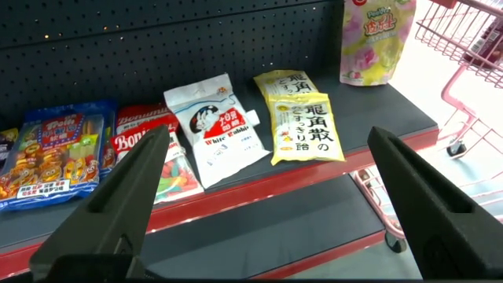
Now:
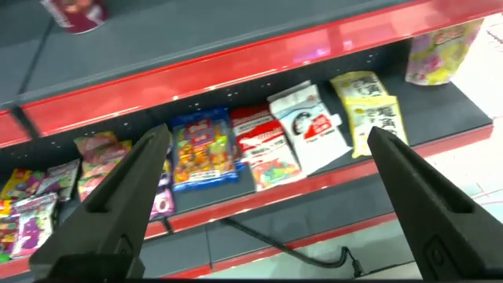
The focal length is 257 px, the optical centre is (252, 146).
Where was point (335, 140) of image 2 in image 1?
[247, 141]
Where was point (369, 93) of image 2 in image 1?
[297, 90]
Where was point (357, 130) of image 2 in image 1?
[278, 130]
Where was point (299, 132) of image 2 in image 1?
[199, 129]
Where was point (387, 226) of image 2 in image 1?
[334, 266]
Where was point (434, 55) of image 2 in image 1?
[366, 48]
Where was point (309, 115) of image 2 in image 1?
[216, 109]
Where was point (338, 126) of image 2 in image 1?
[254, 126]
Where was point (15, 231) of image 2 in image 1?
out of view
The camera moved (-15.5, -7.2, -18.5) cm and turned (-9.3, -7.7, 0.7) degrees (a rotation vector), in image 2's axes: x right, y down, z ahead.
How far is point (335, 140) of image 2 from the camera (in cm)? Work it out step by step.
Match in image 1: (247, 141)
Lens distortion: small
Corrected for the turn = (247, 141) rotated by (9.3, 7.7, -0.7) degrees = (282, 98)
Shift in x = 282 - 335 = -53 px
Pixels from centre = 282 - 252 = 30 px
Depth = (focal length * move right - pixels from centre * move ahead) / shift = (257 * (-15.5) - 30 * (-18.5)) / (-53) = (-3983.5 - (-555)) / (-53) = -3428.5 / (-53) = 64.7 cm
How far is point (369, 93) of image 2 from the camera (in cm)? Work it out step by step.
Match in image 1: (297, 90)
Lens distortion: small
Corrected for the turn = (297, 90) rotated by (9.3, 7.7, -0.7) degrees = (336, 41)
Shift in y = 41 - 93 = -52 px
Pixels from centre = 41 - 146 = -105 px
Depth = (focal length * move down - pixels from centre * move ahead) / shift = (257 * (-7.2) - (-105) * (-18.5)) / (-52) = (-1850.4 - 1942.5) / (-52) = -3792.9 / (-52) = 72.9 cm
